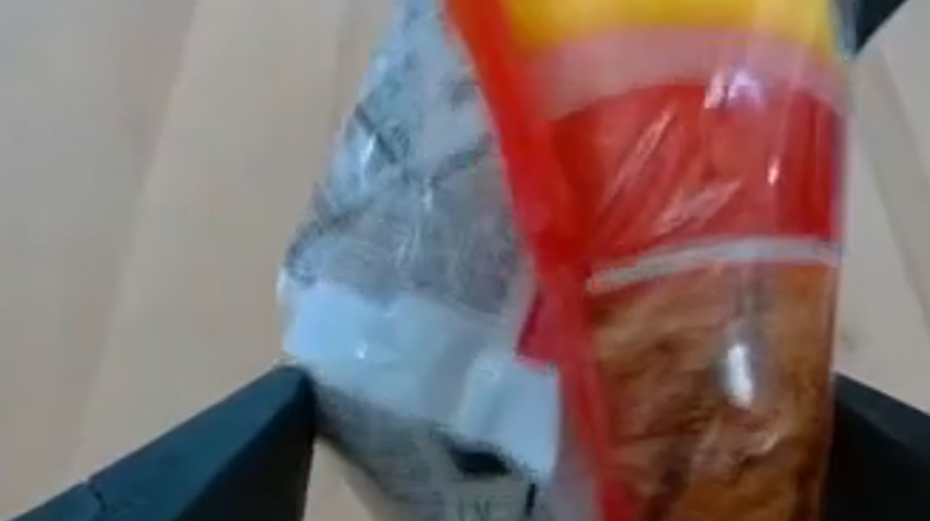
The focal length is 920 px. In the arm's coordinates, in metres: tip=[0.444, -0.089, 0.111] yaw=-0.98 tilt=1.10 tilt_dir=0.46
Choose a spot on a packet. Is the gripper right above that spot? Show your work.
Packet: at (564, 260)
Spot straight below the gripper: (547, 402)
Gap right in the image: about -0.009 m
Gap up in the image: about -0.006 m (measured parallel to the ground, though from here the point appears above the landing spot)
Image right, in the arm's axes = (cos(yaw), sin(yaw)) = (cos(-0.98), sin(-0.98)) = (0.557, -0.830)
Image up, in the arm's axes = (-sin(yaw), cos(yaw)) = (0.830, 0.557)
Move = gap right * image right + gap up * image up = -0.009 * (0.557, -0.830) + (-0.006) * (0.830, 0.557) = (-0.010, 0.004) m
Goal = tip + move = (0.444, -0.089) + (-0.010, 0.004) = (0.434, -0.085) m
Distance to move = sqrt((-0.010)^2 + 0.004^2) = 0.011 m
Lined up (within 0.02 m)? 0.011 < 0.02, so yes
